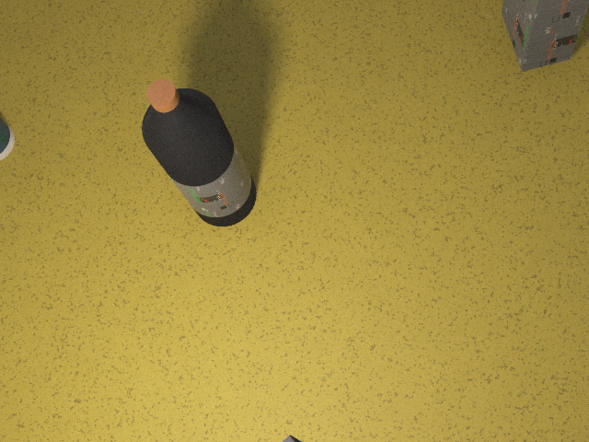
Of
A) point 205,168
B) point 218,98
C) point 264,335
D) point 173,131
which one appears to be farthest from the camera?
point 218,98

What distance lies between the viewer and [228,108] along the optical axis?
1230mm

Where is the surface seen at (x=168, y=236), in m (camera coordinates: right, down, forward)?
(-0.168, 0.020, 1.182)

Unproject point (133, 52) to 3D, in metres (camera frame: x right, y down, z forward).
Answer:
(-0.232, -0.243, 1.278)

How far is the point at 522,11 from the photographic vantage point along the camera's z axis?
1.11 metres

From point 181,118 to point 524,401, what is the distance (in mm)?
525

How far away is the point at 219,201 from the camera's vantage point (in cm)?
108.7

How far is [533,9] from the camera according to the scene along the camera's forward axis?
105.4 centimetres

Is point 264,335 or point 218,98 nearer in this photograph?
point 264,335

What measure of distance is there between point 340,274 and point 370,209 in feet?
0.31

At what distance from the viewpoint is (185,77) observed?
1254 mm

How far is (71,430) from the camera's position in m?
1.12

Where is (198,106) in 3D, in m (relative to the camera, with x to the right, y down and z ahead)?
(-0.102, -0.122, 0.940)

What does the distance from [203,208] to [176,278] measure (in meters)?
0.11

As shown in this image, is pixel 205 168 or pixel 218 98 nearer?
pixel 205 168

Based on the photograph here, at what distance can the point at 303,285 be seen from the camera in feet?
3.73

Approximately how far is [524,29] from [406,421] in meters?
0.51

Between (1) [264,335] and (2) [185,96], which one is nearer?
(2) [185,96]

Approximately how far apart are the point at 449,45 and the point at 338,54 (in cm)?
15.3

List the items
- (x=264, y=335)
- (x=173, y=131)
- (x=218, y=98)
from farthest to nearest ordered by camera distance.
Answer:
1. (x=218, y=98)
2. (x=264, y=335)
3. (x=173, y=131)

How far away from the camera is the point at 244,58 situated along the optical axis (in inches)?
49.26

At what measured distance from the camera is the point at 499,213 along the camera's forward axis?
3.715ft

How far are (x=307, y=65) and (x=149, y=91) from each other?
0.38 meters
